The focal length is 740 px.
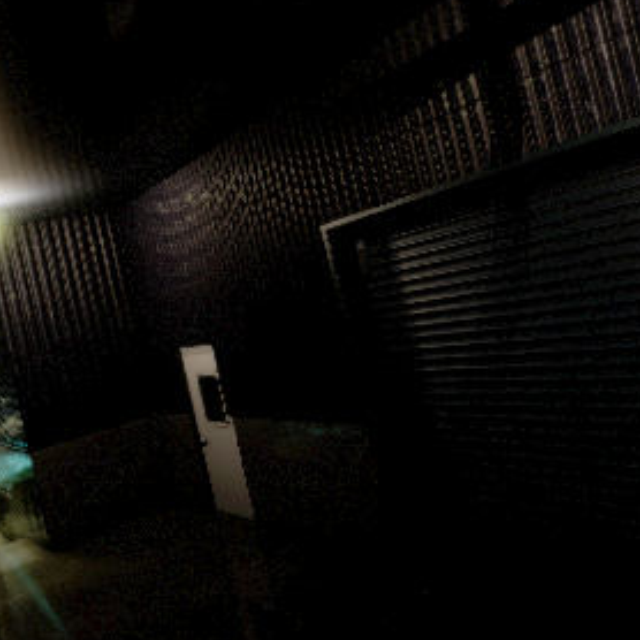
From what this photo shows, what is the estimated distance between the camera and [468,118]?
5431 mm

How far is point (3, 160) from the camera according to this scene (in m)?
7.45

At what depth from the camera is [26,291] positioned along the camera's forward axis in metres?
11.6

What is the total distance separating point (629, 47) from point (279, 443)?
6.35 metres

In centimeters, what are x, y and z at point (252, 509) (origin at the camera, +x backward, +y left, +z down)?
(-1055, 88, 254)

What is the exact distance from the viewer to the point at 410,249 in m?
6.79

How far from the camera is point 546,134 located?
4.87 m

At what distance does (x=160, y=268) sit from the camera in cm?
1125

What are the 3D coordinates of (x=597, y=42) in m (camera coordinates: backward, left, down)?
(-4.38, -1.76, -1.76)

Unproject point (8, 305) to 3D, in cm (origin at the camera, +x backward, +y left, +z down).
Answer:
(-1148, 462, -29)

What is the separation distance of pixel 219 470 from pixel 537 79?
7.99 m

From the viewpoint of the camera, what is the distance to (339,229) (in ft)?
24.2

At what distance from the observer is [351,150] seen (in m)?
6.74

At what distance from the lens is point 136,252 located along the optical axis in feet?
39.1
